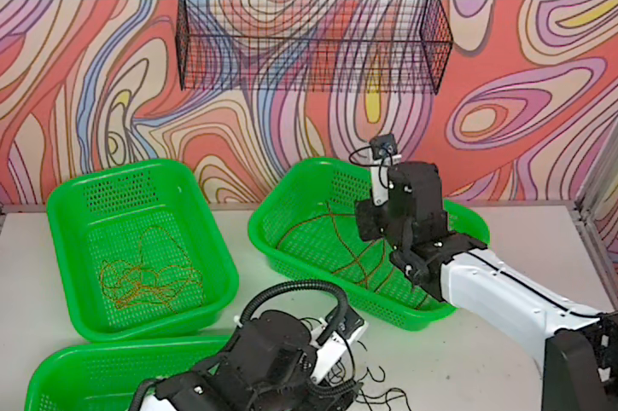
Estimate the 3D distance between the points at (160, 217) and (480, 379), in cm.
65.3
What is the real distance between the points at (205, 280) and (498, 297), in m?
0.589
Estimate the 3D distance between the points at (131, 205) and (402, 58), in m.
0.563
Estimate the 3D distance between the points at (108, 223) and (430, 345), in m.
0.632
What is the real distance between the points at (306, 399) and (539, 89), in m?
0.748
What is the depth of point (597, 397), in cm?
54.0
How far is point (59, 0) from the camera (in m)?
0.969
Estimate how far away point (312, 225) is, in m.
1.208
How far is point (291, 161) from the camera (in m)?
1.206
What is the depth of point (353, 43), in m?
1.035
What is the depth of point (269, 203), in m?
1.132
